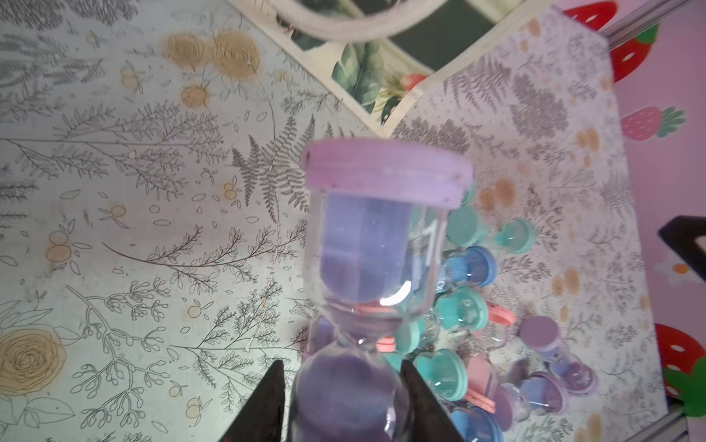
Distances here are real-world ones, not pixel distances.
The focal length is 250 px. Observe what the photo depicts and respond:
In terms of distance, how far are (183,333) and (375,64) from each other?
28.8 centimetres

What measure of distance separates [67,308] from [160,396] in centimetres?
8.5

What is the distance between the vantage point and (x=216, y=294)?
201mm

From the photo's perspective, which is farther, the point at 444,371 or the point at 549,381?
the point at 549,381

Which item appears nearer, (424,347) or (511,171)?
(424,347)

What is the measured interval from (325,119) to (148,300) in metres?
0.21

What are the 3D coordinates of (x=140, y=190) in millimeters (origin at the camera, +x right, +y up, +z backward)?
(-157, 28, -191)

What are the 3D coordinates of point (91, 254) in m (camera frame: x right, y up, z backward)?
(-0.180, -0.017, -0.176)

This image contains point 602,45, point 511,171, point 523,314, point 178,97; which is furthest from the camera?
point 602,45

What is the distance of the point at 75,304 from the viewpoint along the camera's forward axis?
0.555ft

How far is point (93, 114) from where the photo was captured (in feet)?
0.61

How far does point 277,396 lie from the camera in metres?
0.08

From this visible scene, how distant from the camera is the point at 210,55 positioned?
0.726ft

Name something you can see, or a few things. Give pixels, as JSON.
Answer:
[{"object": "purple hourglass", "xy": [376, 237]}]

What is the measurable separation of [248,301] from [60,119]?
0.601 ft

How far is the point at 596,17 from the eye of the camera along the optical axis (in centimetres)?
51.9

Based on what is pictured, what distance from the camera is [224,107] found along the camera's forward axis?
220 mm

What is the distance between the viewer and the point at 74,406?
163 mm
